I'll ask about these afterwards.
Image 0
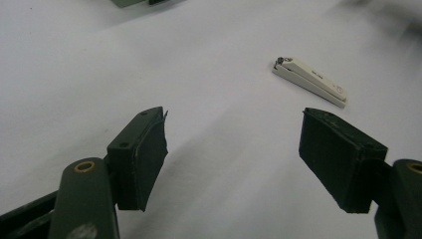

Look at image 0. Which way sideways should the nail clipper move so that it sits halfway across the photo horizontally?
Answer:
left
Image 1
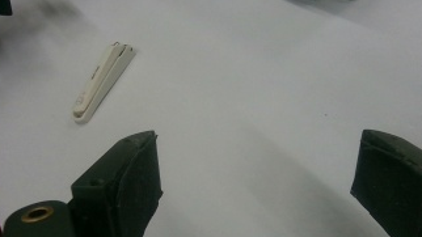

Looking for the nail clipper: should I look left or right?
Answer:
left
